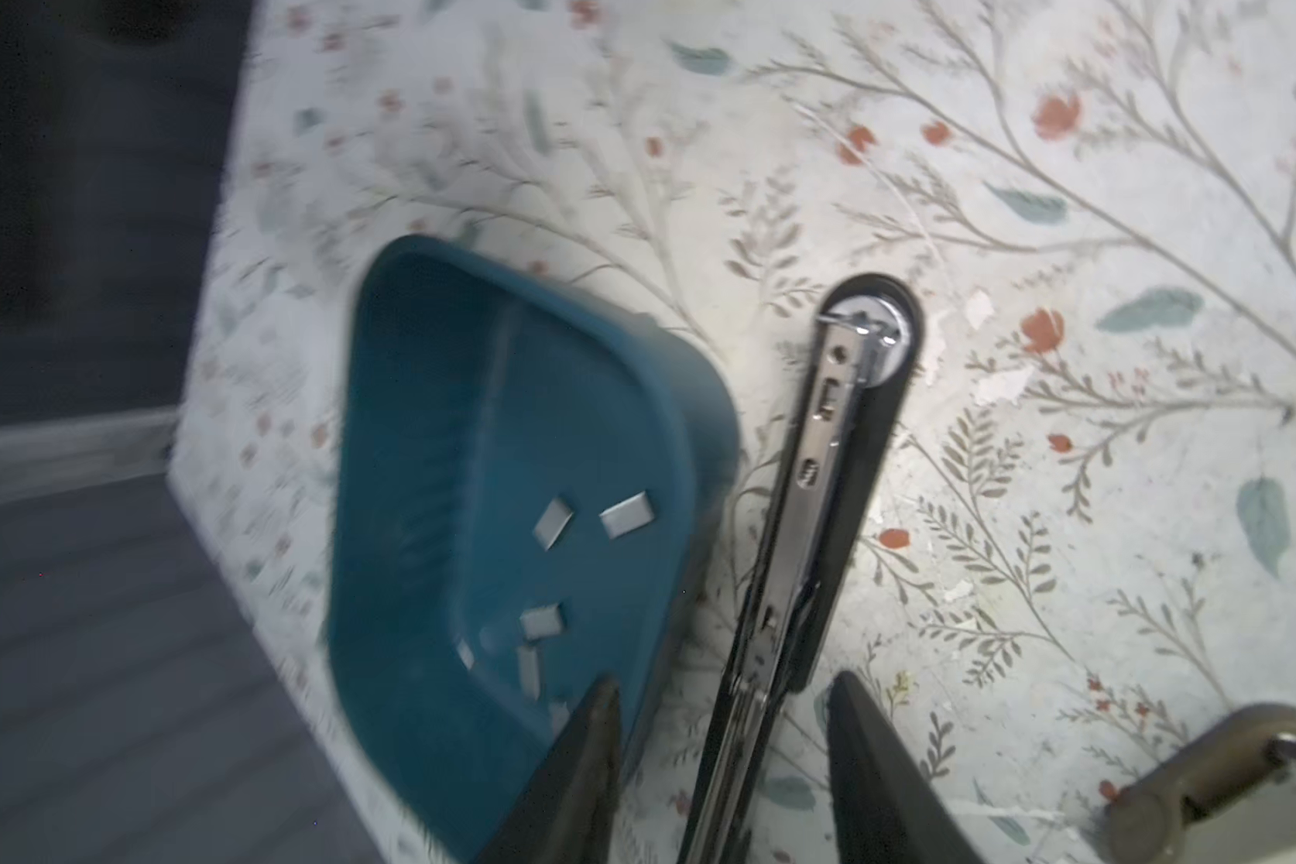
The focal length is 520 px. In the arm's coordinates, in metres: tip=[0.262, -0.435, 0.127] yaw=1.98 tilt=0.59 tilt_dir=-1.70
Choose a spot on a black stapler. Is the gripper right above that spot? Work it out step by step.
Black stapler: at (847, 455)
Where the gripper would land: (861, 513)
Offset right in the picture ≈ -0.004 m
Offset up in the picture ≈ 0.020 m
Picture right, in the arm's axes = (cos(yaw), sin(yaw)) = (cos(1.98), sin(1.98)) = (-0.398, 0.917)
Picture up, in the arm's axes = (-sin(yaw), cos(yaw)) = (-0.917, -0.398)
Move = offset right × picture right + offset up × picture up = -0.004 × (-0.398, 0.917) + 0.020 × (-0.917, -0.398) = (-0.017, -0.012) m
New position = tip + move = (0.262, -0.435) + (-0.017, -0.012) = (0.245, -0.447) m
Length of the move = √((-0.017)² + (-0.012)²) = 0.021 m
Lined up (within 0.02 m)? 0.021 ≥ 0.02, so no
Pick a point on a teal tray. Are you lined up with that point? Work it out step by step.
Teal tray: at (412, 503)
Where the gripper would land: (861, 513)
Offset right in the picture ≈ -0.211 m
Offset up in the picture ≈ -0.024 m
Picture right, in the arm's axes = (cos(yaw), sin(yaw)) = (cos(1.98), sin(1.98)) = (-0.398, 0.917)
Picture up, in the arm's axes = (-sin(yaw), cos(yaw)) = (-0.917, -0.398)
Move = offset right × picture right + offset up × picture up = -0.211 × (-0.398, 0.917) + (-0.024) × (-0.917, -0.398) = (0.106, -0.184) m
New position = tip + move = (0.262, -0.435) + (0.106, -0.184) = (0.368, -0.619) m
Length of the move = √(0.106² + (-0.184)²) = 0.212 m
Lined up (within 0.02 m)? 0.212 ≥ 0.02, so no
